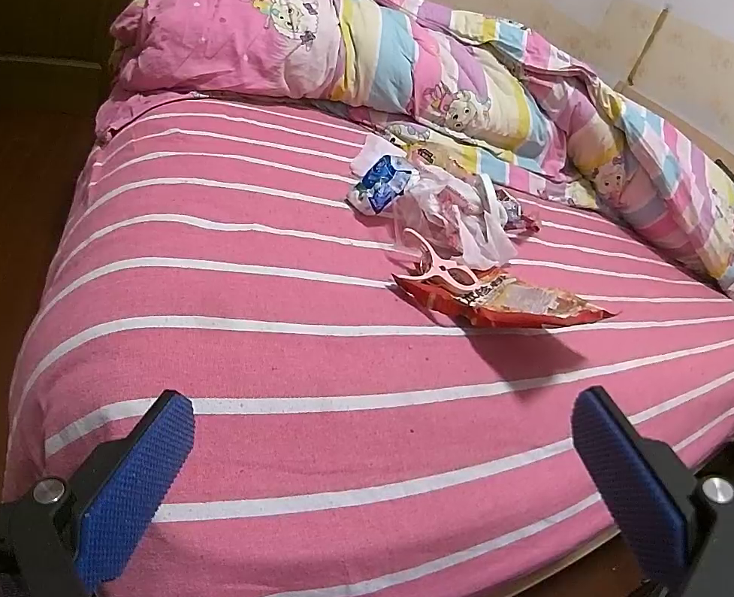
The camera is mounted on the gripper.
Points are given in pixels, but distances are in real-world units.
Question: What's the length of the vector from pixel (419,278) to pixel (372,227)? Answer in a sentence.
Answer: In the real scene, pixel (419,278) and pixel (372,227) are separated by 10.2 centimeters, point to point.

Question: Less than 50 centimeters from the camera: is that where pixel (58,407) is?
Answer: yes

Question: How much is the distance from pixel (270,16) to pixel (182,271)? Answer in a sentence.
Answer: Taking depth into account, pixel (270,16) and pixel (182,271) are 51.9 centimeters apart.

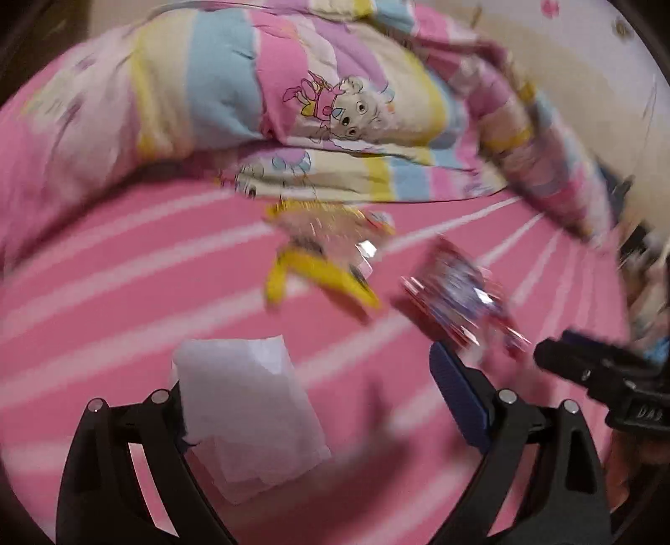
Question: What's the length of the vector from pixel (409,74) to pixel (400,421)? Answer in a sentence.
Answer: In the real scene, pixel (409,74) and pixel (400,421) are separated by 40.4 centimeters, point to point.

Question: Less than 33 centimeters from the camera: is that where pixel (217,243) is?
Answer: yes

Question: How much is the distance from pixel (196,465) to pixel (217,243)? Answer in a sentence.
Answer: Taking depth into account, pixel (196,465) and pixel (217,243) are 17.5 centimeters apart.

